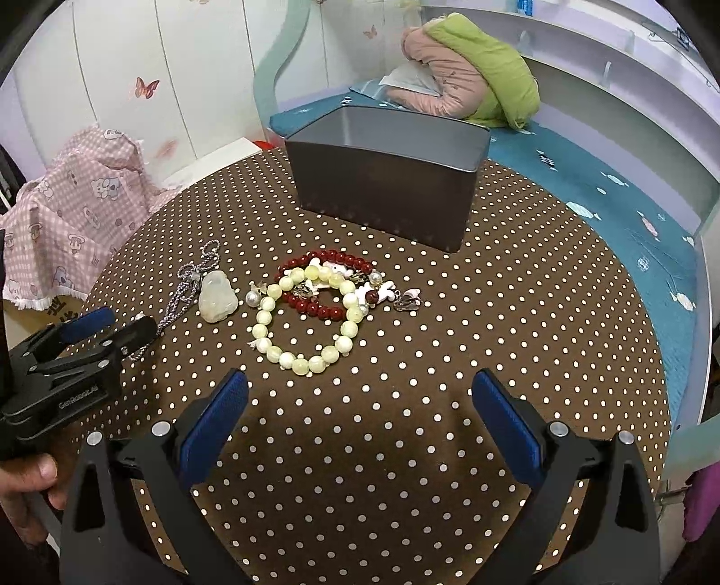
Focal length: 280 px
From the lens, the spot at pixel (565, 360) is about fourteen centimetres away.
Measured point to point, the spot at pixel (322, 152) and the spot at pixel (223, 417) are seventeen centimetres apart.
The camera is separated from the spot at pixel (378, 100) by one hundred twenty-one centimetres.
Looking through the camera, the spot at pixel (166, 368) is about sixteen centimetres away.
